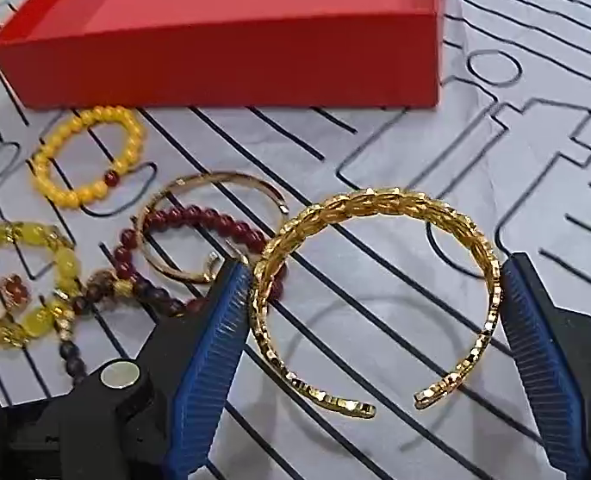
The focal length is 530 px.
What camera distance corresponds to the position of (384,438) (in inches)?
6.09

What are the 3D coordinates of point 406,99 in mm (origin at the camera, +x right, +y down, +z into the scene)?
(46, -58, 214)

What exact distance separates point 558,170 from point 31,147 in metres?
0.261

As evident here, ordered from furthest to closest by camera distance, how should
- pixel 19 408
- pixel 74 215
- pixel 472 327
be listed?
pixel 74 215, pixel 472 327, pixel 19 408

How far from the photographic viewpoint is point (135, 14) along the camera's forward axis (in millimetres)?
314

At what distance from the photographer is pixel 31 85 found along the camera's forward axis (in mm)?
263

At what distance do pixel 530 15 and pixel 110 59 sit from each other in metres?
0.213

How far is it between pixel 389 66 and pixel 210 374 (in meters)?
0.151

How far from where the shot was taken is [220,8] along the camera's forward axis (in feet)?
0.972

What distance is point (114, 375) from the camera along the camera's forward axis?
0.083m

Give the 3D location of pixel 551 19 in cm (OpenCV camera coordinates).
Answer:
(13.1, -11.1, 23.5)

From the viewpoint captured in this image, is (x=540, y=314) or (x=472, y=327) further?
(x=472, y=327)

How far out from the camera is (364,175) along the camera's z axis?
0.208 metres

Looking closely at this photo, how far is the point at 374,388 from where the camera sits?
16.4 centimetres

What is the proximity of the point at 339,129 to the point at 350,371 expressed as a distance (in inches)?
4.10

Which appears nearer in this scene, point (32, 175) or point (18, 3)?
point (32, 175)

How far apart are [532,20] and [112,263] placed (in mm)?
233

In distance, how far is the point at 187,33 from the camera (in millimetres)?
207

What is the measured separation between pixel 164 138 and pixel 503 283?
18.0cm

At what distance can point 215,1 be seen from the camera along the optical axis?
11.87 inches

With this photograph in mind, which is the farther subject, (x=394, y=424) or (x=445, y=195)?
(x=445, y=195)

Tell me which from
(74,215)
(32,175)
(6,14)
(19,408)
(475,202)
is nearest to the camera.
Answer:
(19,408)

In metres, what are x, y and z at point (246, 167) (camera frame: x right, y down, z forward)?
(-0.021, -0.030, 0.223)
